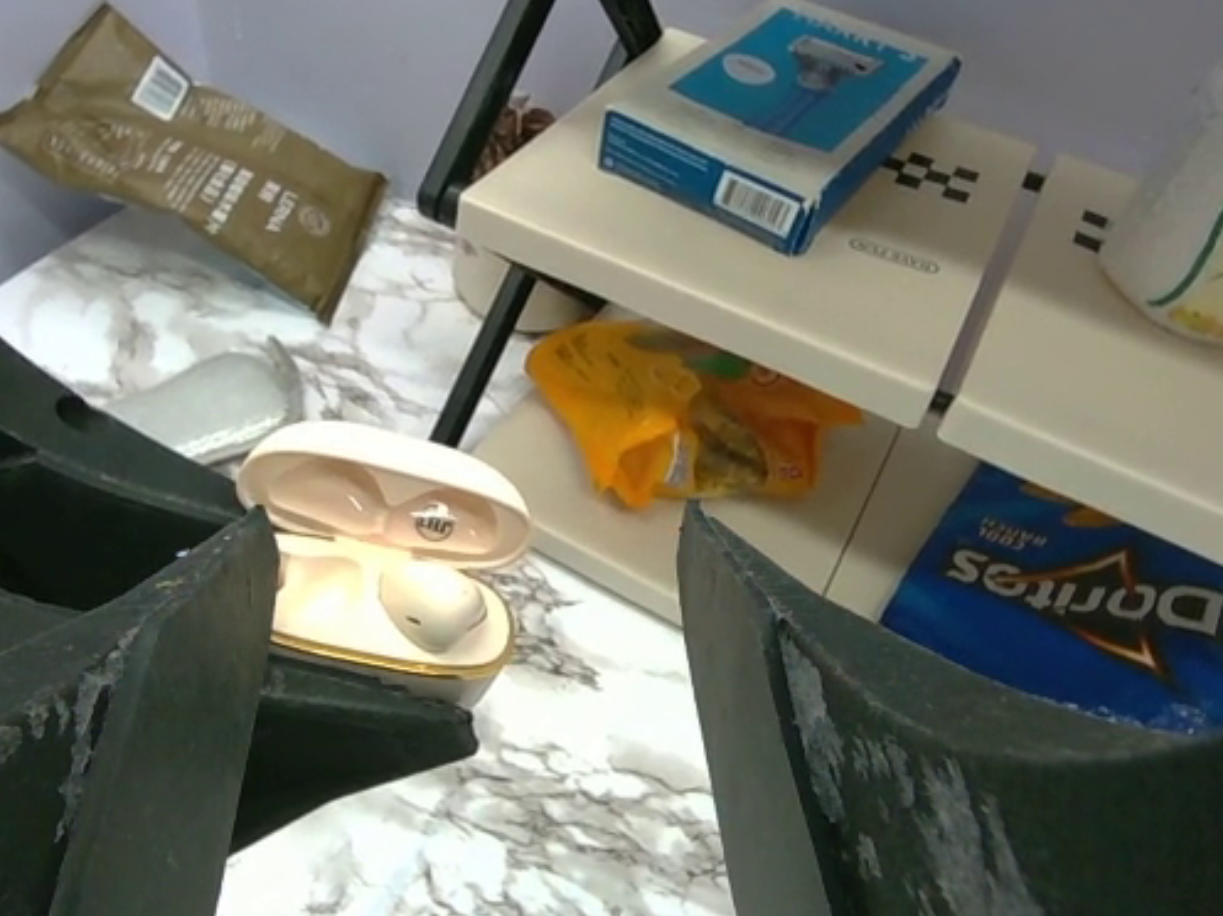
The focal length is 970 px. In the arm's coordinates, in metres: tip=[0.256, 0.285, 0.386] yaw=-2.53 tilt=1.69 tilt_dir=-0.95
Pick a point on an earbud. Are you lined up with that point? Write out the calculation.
Earbud: pixel (434, 604)
Where the gripper would land, going straight down: (470, 613)
Error right in the picture ≈ -0.006 m
Error up in the picture ≈ 0.000 m
Picture right, in the arm's axes = (cos(yaw), sin(yaw)) = (cos(-2.53), sin(-2.53)) = (-0.819, -0.574)
Picture up, in the arm's axes = (-sin(yaw), cos(yaw)) = (0.574, -0.819)
Move = error right · picture right + error up · picture up = -0.006 · (-0.819, -0.574) + 0.000 · (0.574, -0.819) = (0.005, 0.003) m
Goal = tip + move = (0.256, 0.285) + (0.005, 0.003) = (0.261, 0.288) m
Length of the move = √(0.005² + 0.003²) = 0.006 m
Lined up (within 0.02 m)? 0.006 < 0.02, so yes
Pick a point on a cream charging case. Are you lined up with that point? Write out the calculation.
Cream charging case: pixel (367, 501)
Where the gripper would land, going straight down: (470, 613)
Error right in the picture ≈ -0.019 m
Error up in the picture ≈ 0.020 m
Picture right, in the arm's axes = (cos(yaw), sin(yaw)) = (cos(-2.53), sin(-2.53)) = (-0.819, -0.574)
Picture up, in the arm's axes = (-sin(yaw), cos(yaw)) = (0.574, -0.819)
Move = error right · picture right + error up · picture up = -0.019 · (-0.819, -0.574) + 0.020 · (0.574, -0.819) = (0.027, -0.005) m
Goal = tip + move = (0.256, 0.285) + (0.027, -0.005) = (0.283, 0.280) m
Length of the move = √(0.027² + (-0.005)²) = 0.027 m
Lined up (within 0.02 m)? 0.027 ≥ 0.02, so no
